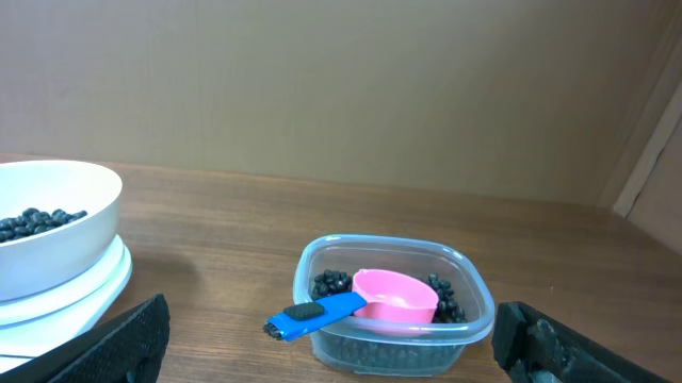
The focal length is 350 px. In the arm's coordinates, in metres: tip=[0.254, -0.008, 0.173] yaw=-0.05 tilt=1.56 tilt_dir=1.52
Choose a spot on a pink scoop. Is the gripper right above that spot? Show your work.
Pink scoop: at (377, 282)
Spot straight below the gripper: below the image
Gap right in the image ~ 0.051 m
Gap up in the image ~ 0.185 m
Image right, in the arm's axes = (cos(yaw), sin(yaw)) = (cos(-0.05), sin(-0.05)) = (0.999, -0.050)
Image up, in the arm's axes = (-sin(yaw), cos(yaw)) = (0.050, 0.999)
Move = gap right * image right + gap up * image up = 0.051 * (0.999, -0.050) + 0.185 * (0.050, 0.999) = (0.060, 0.182) m
New position = tip + move = (0.254, -0.008) + (0.060, 0.182) = (0.314, 0.174) m
Length of the move = sqrt(0.060**2 + 0.182**2) = 0.192 m
Lined up (within 0.02 m)? 0.192 >= 0.02, so no
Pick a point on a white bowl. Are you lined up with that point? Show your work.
White bowl: at (75, 186)
Spot straight below the gripper: below the image
Gap right in the image ~ -0.274 m
Gap up in the image ~ 0.262 m
Image right, in the arm's axes = (cos(yaw), sin(yaw)) = (cos(-0.05), sin(-0.05)) = (0.999, -0.050)
Image up, in the arm's axes = (-sin(yaw), cos(yaw)) = (0.050, 0.999)
Move = gap right * image right + gap up * image up = -0.274 * (0.999, -0.050) + 0.262 * (0.050, 0.999) = (-0.261, 0.275) m
New position = tip + move = (0.254, -0.008) + (-0.261, 0.275) = (-0.007, 0.267) m
Length of the move = sqrt((-0.261)**2 + 0.275**2) = 0.379 m
Lined up (within 0.02 m)? 0.379 >= 0.02, so no
